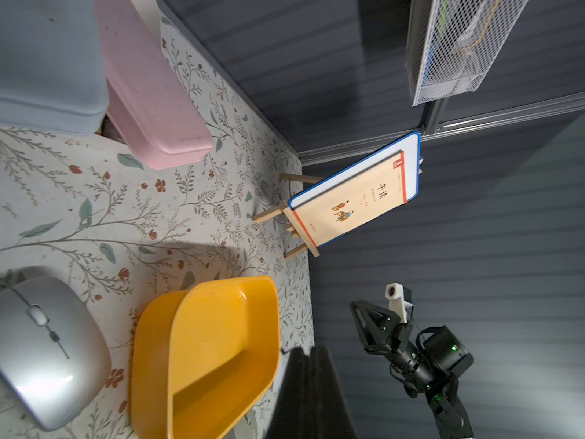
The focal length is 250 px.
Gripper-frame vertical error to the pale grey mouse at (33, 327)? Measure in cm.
down by 5.5 cm
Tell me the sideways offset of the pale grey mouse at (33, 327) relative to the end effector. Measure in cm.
left by 19.2 cm
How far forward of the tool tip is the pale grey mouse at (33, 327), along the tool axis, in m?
0.060 m
